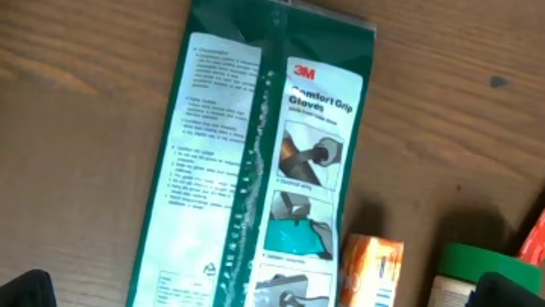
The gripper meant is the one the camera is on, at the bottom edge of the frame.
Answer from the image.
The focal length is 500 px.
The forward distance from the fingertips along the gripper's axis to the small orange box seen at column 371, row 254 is 18.2 cm.
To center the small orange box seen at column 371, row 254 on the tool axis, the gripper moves 7.4 cm right and 14.5 cm down.
